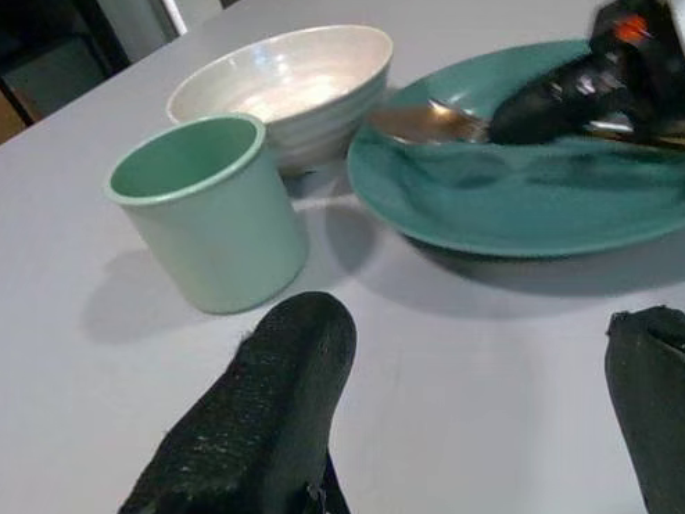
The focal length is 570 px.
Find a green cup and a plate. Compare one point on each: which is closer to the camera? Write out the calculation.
Green cup: pixel (200, 191), depth ≈ 25.3 cm
Plate: pixel (573, 196), depth ≈ 31.1 cm
Depths: 25.3 < 31.1
Closer to the camera: green cup
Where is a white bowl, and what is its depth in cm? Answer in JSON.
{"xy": [311, 82], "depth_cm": 44.0}
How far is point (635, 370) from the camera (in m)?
0.090
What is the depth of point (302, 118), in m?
0.328
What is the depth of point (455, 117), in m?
0.370
